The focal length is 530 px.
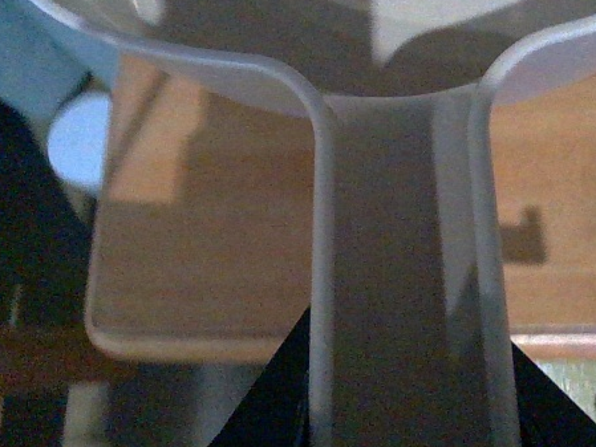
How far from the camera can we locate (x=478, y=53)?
15.6 cm

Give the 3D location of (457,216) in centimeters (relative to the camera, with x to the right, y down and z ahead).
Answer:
(2.6, -0.1, 8.4)

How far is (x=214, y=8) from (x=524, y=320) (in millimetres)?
157

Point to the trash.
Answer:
(82, 143)

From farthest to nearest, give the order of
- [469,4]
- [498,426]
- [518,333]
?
[518,333] > [469,4] > [498,426]

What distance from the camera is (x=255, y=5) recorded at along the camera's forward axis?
0.573 ft

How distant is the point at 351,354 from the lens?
0.081 m

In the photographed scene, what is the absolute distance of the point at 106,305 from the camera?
226 millimetres

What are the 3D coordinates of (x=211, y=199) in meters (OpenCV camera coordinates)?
(-0.036, -0.010, 0.227)

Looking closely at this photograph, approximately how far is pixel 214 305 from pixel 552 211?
0.140m

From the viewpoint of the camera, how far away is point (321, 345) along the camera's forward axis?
0.254 ft

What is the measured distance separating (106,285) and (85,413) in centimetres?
60.6

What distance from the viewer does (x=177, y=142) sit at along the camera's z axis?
0.236 metres

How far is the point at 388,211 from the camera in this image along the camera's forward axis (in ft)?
0.303

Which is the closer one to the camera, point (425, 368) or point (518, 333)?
point (425, 368)

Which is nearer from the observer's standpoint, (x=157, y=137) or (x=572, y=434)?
(x=572, y=434)

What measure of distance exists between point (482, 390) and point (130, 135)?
20.4 cm

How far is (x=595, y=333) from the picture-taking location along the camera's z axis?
0.621 ft
